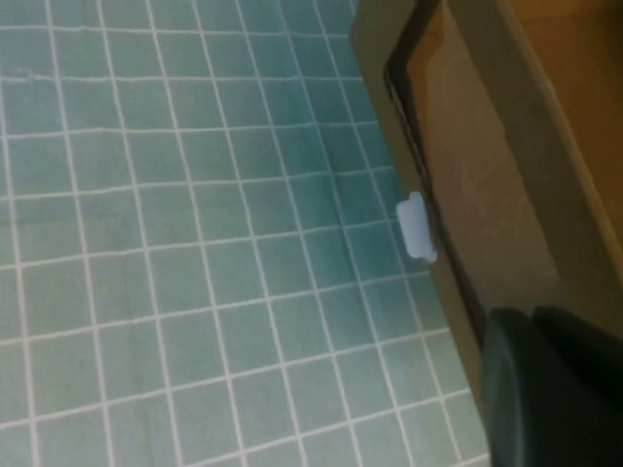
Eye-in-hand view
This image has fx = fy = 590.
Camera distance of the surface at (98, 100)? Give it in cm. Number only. 45.7
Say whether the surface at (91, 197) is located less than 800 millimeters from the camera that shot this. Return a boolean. True
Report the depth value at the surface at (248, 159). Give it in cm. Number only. 48.5
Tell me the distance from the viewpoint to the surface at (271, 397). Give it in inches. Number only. 16.1
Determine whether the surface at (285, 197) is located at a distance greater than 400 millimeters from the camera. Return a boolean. True
